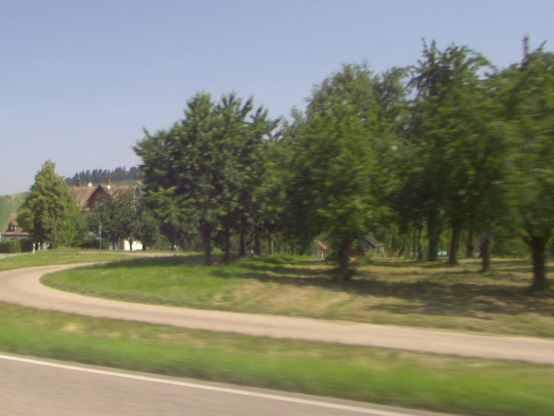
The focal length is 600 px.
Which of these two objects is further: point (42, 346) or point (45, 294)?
point (45, 294)

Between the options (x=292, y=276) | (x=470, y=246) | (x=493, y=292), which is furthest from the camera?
(x=470, y=246)

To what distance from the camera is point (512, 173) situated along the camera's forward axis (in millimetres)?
14982

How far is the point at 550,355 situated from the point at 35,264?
32.1 metres

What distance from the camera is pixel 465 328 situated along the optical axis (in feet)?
43.8

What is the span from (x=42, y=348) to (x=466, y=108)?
15.9 meters

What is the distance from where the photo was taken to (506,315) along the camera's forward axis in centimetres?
1614

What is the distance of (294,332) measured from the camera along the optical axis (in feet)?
40.7

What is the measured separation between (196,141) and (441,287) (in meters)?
12.0

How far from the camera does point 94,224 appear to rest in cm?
7670

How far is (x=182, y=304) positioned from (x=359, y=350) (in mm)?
7380

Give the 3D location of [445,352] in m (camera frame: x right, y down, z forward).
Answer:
(2.75, 2.34, 10.81)

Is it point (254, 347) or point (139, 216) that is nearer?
point (254, 347)

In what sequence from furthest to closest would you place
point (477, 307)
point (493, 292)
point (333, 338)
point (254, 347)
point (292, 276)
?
1. point (292, 276)
2. point (493, 292)
3. point (477, 307)
4. point (333, 338)
5. point (254, 347)

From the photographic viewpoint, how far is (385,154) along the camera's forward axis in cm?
2399

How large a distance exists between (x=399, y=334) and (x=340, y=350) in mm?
2809

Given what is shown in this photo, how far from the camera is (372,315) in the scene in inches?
589

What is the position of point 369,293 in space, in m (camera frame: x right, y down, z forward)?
(3.06, 2.85, 21.63)

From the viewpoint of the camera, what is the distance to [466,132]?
19708mm

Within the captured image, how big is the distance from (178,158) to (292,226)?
780cm

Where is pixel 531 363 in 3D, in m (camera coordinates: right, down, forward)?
(3.66, 2.21, 9.73)

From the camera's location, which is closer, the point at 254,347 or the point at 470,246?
the point at 254,347

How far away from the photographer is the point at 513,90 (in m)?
21.1
